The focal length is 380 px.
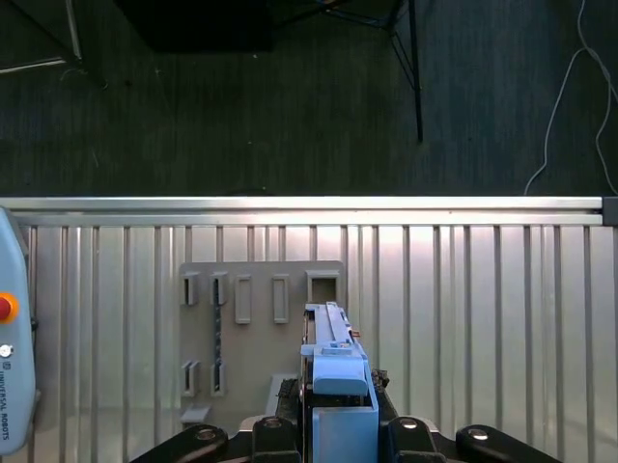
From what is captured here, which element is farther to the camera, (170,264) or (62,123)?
(62,123)

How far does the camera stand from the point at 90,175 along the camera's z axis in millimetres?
1298

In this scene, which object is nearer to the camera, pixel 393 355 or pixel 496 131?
pixel 393 355

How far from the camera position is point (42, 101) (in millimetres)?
1302

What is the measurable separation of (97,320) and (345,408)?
0.463 m

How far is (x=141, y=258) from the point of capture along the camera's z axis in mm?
483

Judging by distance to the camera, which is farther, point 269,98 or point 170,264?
point 269,98

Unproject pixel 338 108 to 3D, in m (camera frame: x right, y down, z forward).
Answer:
(0.101, -0.438, 1.311)

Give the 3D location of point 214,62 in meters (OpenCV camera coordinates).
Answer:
(-0.326, -0.600, 1.310)

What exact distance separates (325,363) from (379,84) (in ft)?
4.375

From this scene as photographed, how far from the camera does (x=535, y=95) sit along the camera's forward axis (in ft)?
4.373

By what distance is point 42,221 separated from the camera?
1.580 ft

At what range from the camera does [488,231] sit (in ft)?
1.614

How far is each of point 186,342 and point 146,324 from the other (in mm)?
58

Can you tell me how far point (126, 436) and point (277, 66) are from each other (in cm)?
118.9

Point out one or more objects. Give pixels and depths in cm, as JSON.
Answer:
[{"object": "grey fixture plate", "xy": [260, 328], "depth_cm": 47.4}]

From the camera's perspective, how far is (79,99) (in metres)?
1.304

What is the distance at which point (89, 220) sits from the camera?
483 mm
